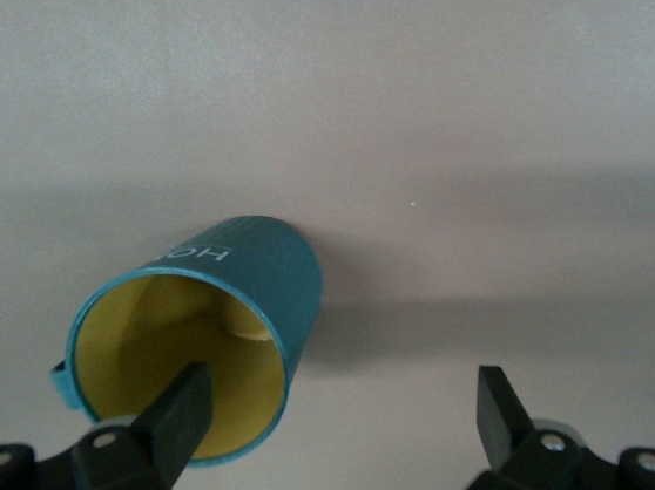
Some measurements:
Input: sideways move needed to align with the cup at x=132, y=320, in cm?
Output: left: 9.9 centimeters
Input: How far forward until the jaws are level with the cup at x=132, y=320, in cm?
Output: 4.0 centimeters
